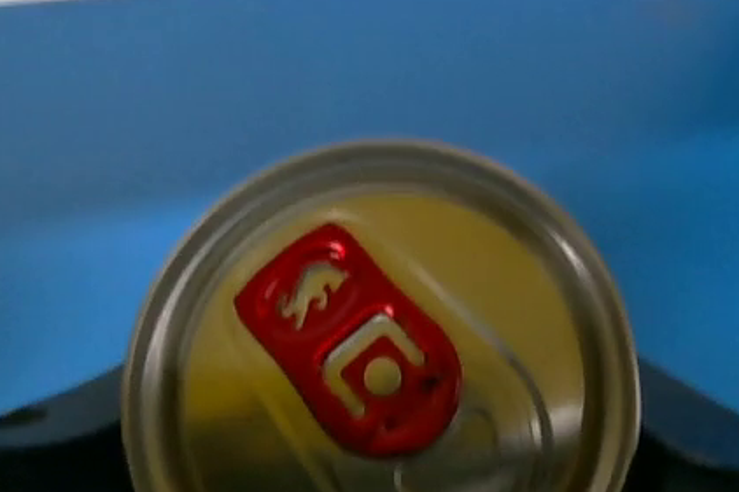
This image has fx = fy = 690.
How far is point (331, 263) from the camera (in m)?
0.075
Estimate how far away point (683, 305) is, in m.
0.214
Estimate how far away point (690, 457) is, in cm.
5.9
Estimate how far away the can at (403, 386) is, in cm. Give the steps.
Actual size: about 5.5 cm
Edges: (123, 383), (638, 389)
Apparent size = sqrt((638 - 123)^2 + (389 - 383)^2) = 515 px
Depth = focal length * actual size / apparent size = 690 * 5.5 / 515 = 7.4 cm
